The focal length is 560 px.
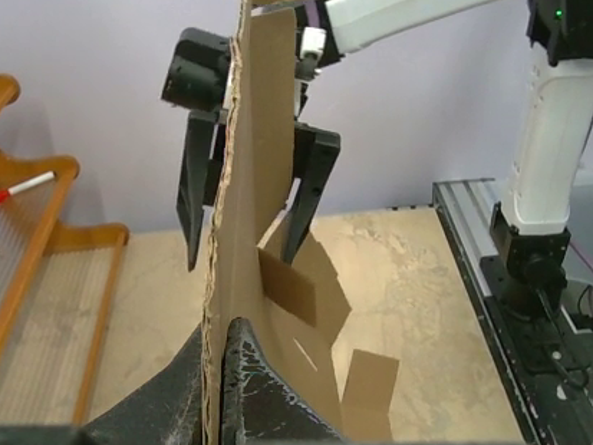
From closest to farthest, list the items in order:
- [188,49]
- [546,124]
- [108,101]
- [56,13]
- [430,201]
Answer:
1. [188,49]
2. [546,124]
3. [56,13]
4. [108,101]
5. [430,201]

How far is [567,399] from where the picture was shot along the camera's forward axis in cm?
61.5

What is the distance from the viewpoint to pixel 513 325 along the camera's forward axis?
697 millimetres

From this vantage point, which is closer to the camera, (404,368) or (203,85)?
(203,85)

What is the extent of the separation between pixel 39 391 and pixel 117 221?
1.198 ft

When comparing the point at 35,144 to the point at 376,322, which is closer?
the point at 376,322

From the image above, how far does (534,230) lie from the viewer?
24.11 inches

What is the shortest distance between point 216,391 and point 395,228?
0.812 metres

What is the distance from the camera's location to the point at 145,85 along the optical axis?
832mm

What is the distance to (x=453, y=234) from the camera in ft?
2.821

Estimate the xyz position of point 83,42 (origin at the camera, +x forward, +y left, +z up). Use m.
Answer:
(0.790, 0.307, 0.260)

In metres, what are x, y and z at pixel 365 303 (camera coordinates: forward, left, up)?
(0.762, -0.092, -0.110)

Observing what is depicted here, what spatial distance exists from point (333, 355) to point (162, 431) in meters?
0.638

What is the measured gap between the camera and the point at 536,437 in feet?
1.934

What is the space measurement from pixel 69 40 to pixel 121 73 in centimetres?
8.4

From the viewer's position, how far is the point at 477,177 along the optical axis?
95.9 cm

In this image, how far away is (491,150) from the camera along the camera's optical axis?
92.9 centimetres

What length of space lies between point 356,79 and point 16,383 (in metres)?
0.637

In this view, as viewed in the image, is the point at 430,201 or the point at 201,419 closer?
the point at 201,419

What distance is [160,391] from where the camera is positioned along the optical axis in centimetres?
9.1

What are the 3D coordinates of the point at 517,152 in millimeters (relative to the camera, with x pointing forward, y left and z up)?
(603, -230, 72)

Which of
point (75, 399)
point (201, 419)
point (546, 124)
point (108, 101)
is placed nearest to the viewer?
point (201, 419)

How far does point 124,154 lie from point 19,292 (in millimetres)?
355
